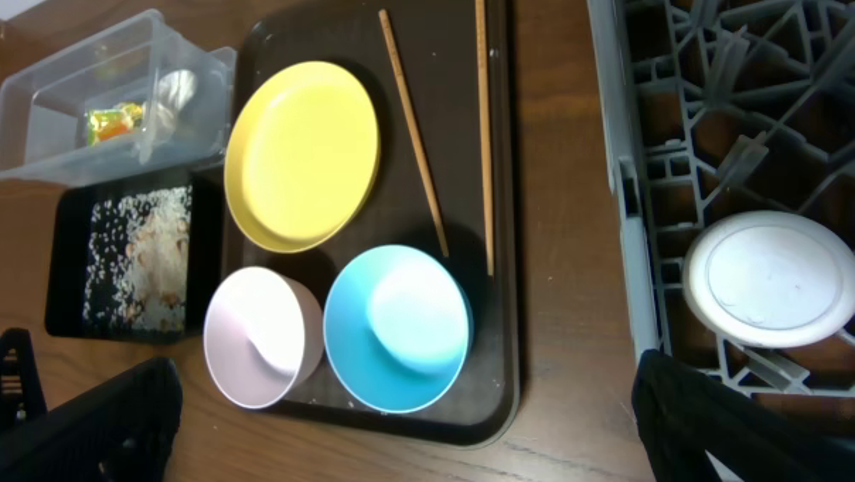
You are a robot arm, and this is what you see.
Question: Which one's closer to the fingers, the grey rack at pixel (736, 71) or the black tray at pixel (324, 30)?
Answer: The grey rack.

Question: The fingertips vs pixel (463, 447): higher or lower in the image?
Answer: Higher.

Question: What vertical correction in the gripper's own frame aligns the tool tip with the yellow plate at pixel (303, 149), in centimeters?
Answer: Down: 4.9 cm.

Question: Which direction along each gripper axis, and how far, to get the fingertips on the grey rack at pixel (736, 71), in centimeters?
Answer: Right: 17.9 cm; up: 4.5 cm; forward: 18.3 cm.

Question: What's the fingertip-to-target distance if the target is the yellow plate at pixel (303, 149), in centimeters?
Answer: About 38.2 cm.

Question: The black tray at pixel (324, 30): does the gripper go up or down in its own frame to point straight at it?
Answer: Up.

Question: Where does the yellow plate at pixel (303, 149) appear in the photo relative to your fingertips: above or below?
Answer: Above.

